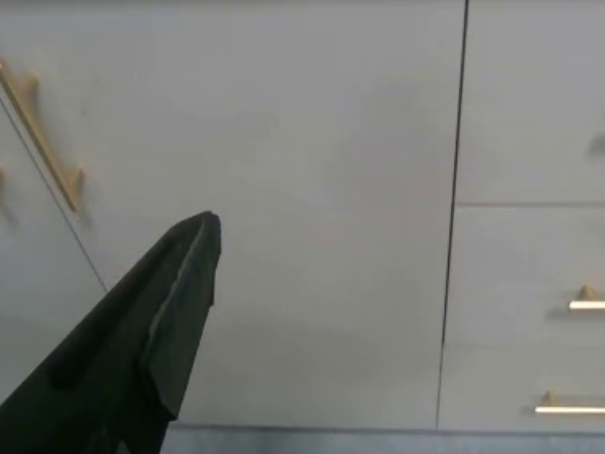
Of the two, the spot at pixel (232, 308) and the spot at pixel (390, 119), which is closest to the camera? spot at pixel (390, 119)
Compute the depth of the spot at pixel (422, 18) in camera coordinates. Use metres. 0.382
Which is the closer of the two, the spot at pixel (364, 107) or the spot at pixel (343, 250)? spot at pixel (364, 107)
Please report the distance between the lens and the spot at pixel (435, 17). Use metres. 0.379
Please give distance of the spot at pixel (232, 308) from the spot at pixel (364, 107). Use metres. 0.328
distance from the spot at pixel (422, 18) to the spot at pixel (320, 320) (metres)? 0.388
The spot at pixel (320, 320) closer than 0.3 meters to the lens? Nope
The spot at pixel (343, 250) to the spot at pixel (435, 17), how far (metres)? 0.261
